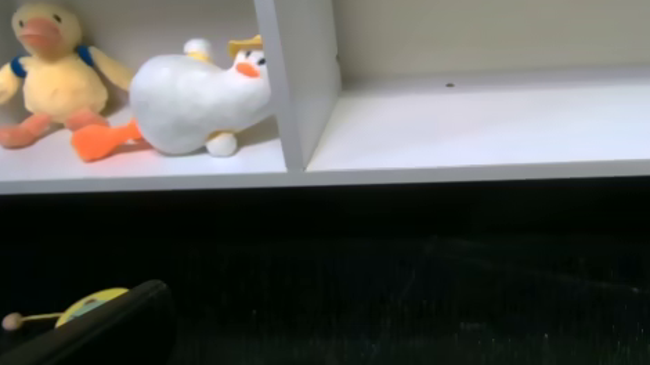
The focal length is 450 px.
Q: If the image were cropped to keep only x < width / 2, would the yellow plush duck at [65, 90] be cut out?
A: no
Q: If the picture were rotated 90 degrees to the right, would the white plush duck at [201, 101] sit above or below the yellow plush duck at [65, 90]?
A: below
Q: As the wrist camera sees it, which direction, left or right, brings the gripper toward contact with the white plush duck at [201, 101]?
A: left
